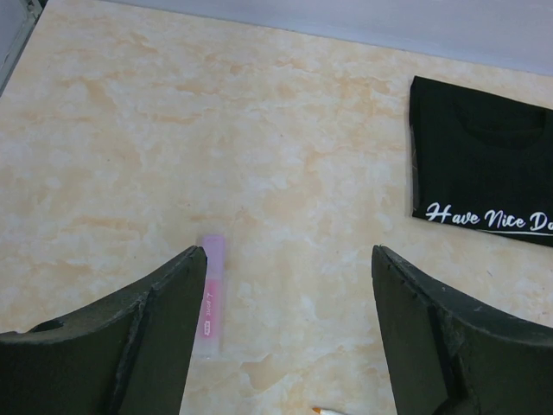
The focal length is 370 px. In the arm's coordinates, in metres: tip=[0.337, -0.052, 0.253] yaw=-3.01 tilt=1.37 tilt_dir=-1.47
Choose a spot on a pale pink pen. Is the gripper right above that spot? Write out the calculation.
Pale pink pen: at (206, 347)
Where the gripper would land: (253, 344)
Offset right in the picture: about -0.043 m
Offset up in the picture: about -0.004 m
Picture right, in the arm's axes = (cos(yaw), sin(yaw)) = (cos(-3.01), sin(-3.01)) = (-0.991, -0.131)
Picture up, in the arm's axes = (-sin(yaw), cos(yaw)) = (0.131, -0.991)
Move = offset right * picture right + offset up * picture up = -0.043 * (-0.991, -0.131) + (-0.004) * (0.131, -0.991) = (0.042, 0.010) m
New position = tip + move = (0.337, -0.052) + (0.042, 0.010) = (0.379, -0.042) m
Length of the move = sqrt(0.042^2 + 0.010^2) = 0.043 m
Lined up (within 0.02 m)? 0.043 >= 0.02, so no
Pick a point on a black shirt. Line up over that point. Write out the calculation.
Black shirt: at (514, 179)
Where the gripper would land: (253, 344)
Offset right in the picture: about 0.309 m
Offset up in the picture: about 0.194 m
Picture right, in the arm's axes = (cos(yaw), sin(yaw)) = (cos(-3.01), sin(-3.01)) = (-0.991, -0.131)
Picture up, in the arm's axes = (-sin(yaw), cos(yaw)) = (0.131, -0.991)
Move = offset right * picture right + offset up * picture up = 0.309 * (-0.991, -0.131) + 0.194 * (0.131, -0.991) = (-0.281, -0.233) m
New position = tip + move = (0.337, -0.052) + (-0.281, -0.233) = (0.056, -0.285) m
Length of the move = sqrt((-0.281)^2 + (-0.233)^2) = 0.365 m
Lined up to begin with (within 0.02 m)? 0.365 >= 0.02, so no
